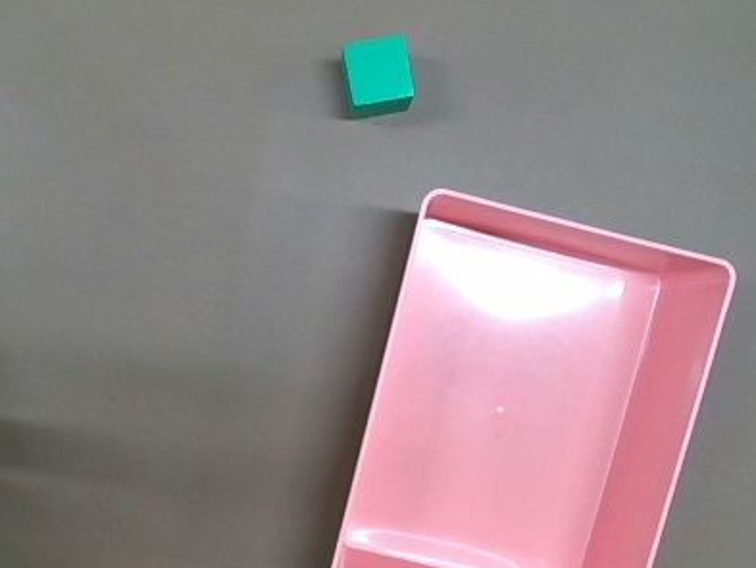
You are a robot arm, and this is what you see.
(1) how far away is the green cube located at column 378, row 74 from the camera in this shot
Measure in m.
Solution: I'd estimate 0.576 meters.
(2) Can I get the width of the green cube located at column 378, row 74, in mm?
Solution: 49 millimeters wide.
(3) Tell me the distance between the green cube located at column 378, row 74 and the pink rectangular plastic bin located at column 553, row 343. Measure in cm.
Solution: About 27.0 centimeters, straight-line.
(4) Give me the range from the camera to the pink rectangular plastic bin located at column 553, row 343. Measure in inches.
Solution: Around 25.6 inches.
